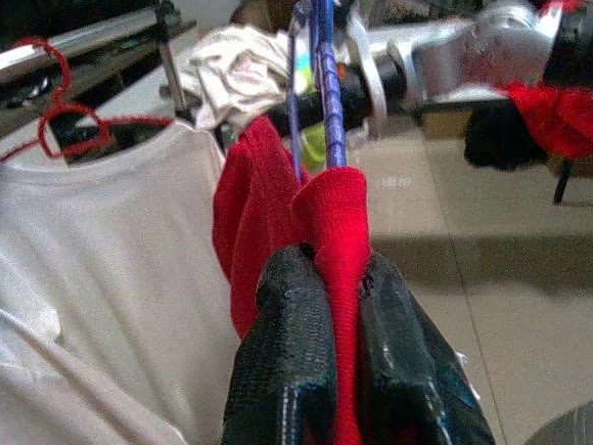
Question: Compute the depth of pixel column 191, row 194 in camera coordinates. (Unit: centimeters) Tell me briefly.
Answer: Pixel column 191, row 194 has a depth from the camera of 67.2 centimeters.

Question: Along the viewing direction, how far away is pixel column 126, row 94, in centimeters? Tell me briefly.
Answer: From where the picture was taken, pixel column 126, row 94 is about 98.0 centimeters away.

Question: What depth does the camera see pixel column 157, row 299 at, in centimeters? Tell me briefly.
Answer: The estimated depth of pixel column 157, row 299 from the camera is 72.6 centimeters.

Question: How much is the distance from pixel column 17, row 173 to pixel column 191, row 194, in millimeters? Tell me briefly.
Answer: Pixel column 17, row 173 and pixel column 191, row 194 are 236 millimeters apart.

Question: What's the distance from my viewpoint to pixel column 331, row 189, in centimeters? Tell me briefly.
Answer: In this image, the depth of pixel column 331, row 189 is roughly 8.5 centimeters.

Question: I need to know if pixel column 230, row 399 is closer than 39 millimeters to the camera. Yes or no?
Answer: No

